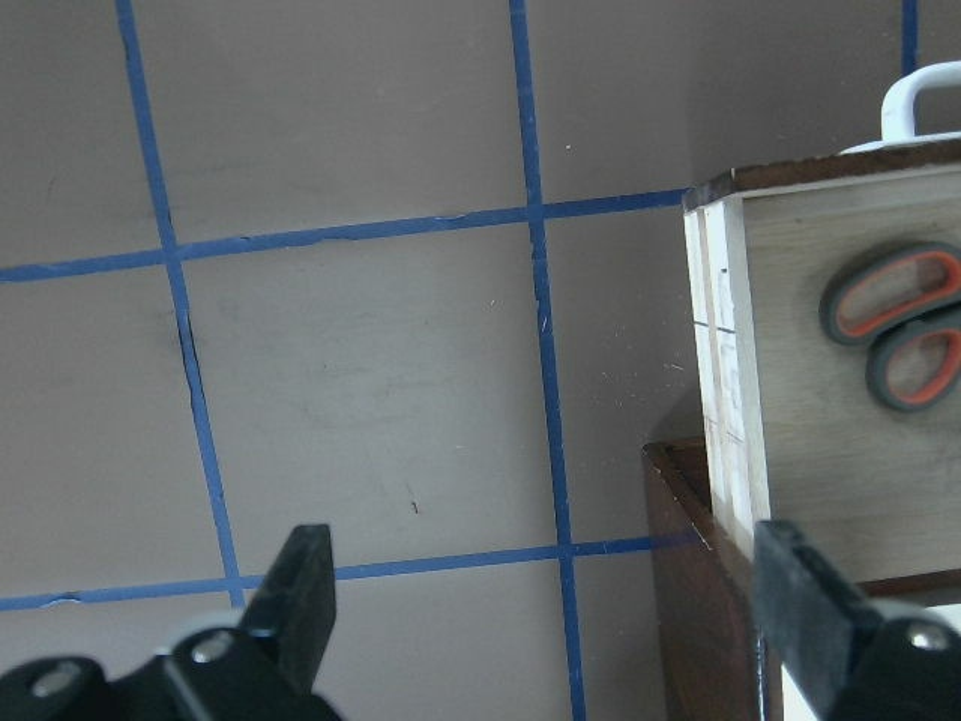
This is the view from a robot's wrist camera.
The axial distance from the jaws to the scissors is 19.3cm.
With respect to the fingers, the scissors is located on the right.
In the wrist view, the vertical jog that puts the tool tip in line with the scissors is 2.7cm up.
